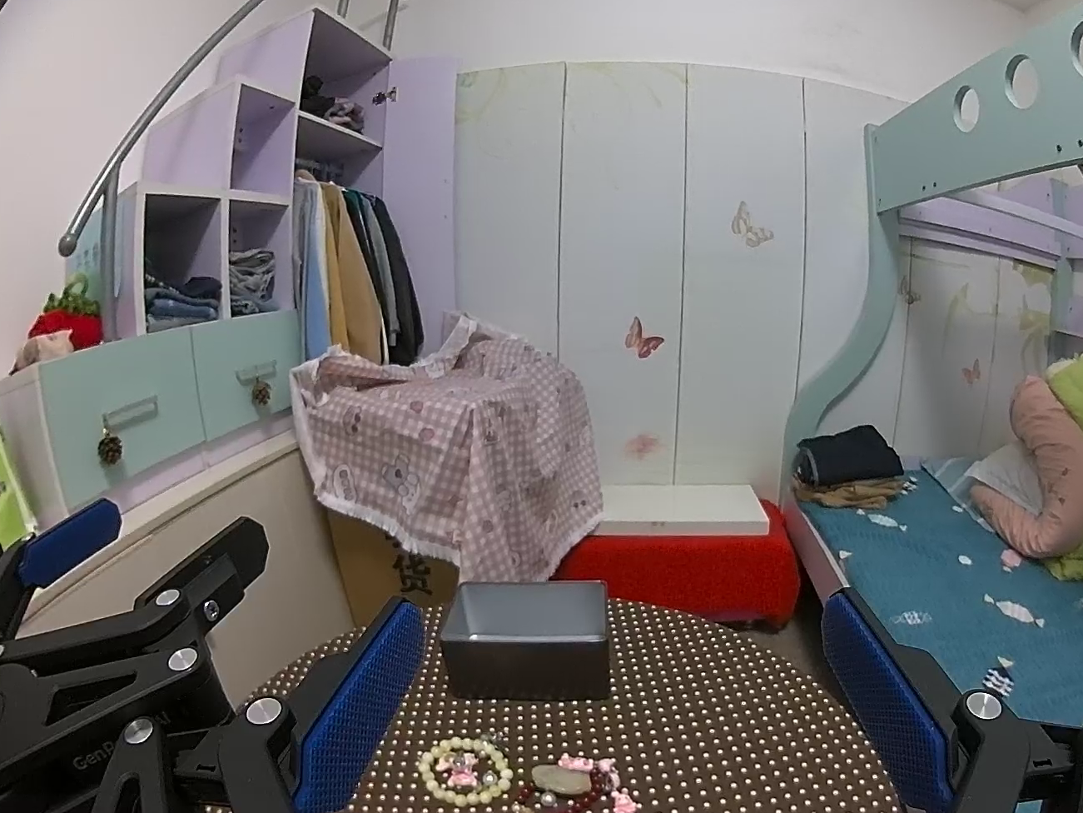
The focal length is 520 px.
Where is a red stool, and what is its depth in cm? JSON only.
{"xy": [721, 578], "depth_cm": 149.5}
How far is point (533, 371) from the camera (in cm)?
137.4
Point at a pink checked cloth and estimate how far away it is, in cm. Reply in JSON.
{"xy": [467, 451], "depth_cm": 97.9}
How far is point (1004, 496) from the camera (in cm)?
121.5
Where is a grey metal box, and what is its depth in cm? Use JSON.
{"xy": [513, 642], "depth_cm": 39.4}
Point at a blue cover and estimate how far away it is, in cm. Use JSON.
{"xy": [925, 597], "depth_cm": 98.6}
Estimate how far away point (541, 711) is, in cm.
40.4
